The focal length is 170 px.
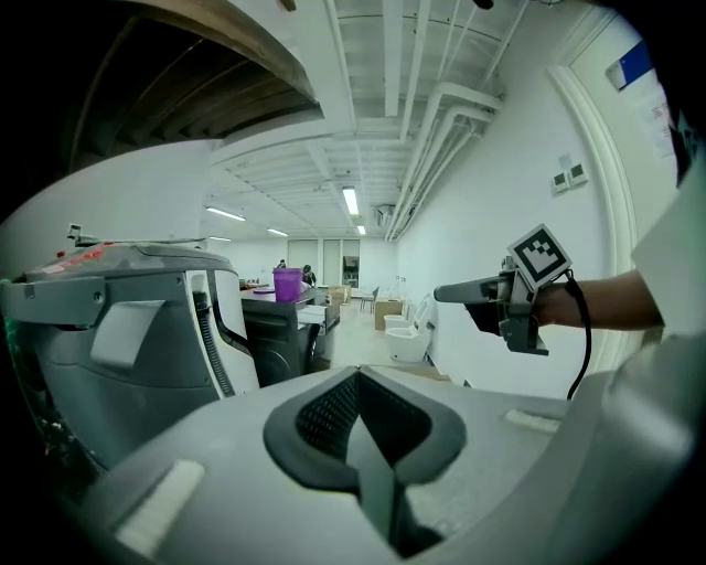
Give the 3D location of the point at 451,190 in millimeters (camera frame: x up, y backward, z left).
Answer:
(1115, -1657, -1152)

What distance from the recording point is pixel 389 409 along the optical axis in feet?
0.246

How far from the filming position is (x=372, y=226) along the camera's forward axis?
16.009 ft

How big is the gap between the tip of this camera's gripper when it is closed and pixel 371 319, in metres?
4.227

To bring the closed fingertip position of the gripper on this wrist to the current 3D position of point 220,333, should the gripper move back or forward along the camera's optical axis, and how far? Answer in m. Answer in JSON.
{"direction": "forward", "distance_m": 0.291}

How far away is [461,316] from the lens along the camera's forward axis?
1542 mm

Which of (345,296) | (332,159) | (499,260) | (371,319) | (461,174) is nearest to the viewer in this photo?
(499,260)

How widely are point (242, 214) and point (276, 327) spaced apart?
471.7 centimetres

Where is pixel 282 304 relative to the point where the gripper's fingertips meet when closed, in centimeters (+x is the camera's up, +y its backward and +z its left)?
(-4.0, -64.7, 34.8)

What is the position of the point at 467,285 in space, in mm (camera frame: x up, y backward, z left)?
(-1, -218, -165)

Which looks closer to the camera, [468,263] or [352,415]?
[352,415]

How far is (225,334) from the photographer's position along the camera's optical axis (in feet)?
1.418

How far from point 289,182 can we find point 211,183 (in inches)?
61.09

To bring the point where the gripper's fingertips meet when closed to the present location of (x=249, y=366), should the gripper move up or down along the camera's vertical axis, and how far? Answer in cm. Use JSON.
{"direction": "down", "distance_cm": 27.9}

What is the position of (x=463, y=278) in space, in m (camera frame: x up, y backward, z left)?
(0.059, -1.523, -1.116)

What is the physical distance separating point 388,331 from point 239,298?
7.471ft

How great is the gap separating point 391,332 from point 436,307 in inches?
30.83

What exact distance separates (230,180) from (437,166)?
10.841 ft

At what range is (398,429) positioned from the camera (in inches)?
2.66

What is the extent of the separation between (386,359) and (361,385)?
2.484 metres

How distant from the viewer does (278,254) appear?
4.881 metres

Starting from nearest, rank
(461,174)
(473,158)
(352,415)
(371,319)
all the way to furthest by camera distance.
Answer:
(352,415) < (473,158) < (461,174) < (371,319)

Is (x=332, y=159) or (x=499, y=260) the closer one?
(x=499, y=260)

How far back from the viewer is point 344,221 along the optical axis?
4915mm

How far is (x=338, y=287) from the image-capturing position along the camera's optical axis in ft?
16.726

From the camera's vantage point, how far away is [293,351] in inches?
30.26

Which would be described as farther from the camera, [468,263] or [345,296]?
[345,296]
